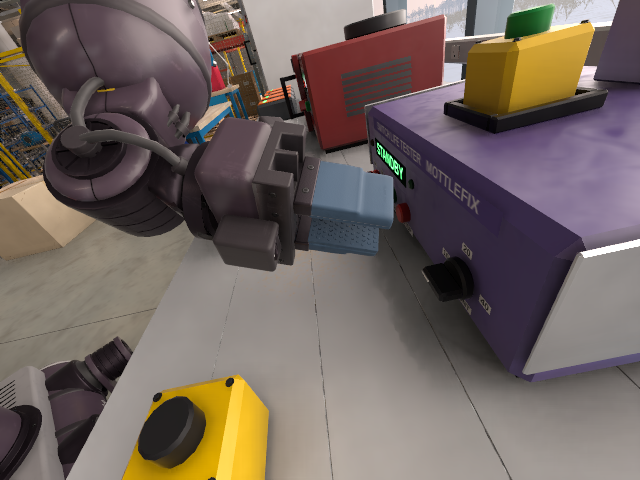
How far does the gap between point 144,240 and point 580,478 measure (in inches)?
114.32

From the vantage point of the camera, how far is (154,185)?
160mm

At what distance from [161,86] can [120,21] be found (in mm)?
38

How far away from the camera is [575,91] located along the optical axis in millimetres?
201

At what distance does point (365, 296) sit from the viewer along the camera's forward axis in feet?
0.840

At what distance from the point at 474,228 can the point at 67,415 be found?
85.3 cm

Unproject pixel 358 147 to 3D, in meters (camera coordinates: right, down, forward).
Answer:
(0.089, -0.213, 0.605)

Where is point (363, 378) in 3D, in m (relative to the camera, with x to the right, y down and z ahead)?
(0.032, 0.103, 0.195)

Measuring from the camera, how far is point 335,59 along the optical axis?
50.5 centimetres

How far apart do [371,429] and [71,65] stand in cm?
30.5

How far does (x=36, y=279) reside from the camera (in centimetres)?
229.0

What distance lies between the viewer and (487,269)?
160 mm

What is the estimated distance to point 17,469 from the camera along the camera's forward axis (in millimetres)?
455

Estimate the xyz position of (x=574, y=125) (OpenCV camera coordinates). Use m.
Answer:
(0.177, -0.080, 0.183)

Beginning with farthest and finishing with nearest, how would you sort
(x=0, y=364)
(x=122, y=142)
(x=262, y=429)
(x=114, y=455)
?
(x=0, y=364), (x=114, y=455), (x=262, y=429), (x=122, y=142)

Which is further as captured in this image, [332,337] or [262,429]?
[332,337]

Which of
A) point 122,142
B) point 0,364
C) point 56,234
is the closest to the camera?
point 122,142

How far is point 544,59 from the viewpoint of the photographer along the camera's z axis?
184 mm

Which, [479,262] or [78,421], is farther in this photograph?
[78,421]

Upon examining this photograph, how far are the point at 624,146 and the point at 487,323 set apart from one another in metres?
0.127

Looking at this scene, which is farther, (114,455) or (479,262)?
(114,455)

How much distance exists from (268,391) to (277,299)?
9.3 centimetres

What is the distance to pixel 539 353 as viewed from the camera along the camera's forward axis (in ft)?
0.432
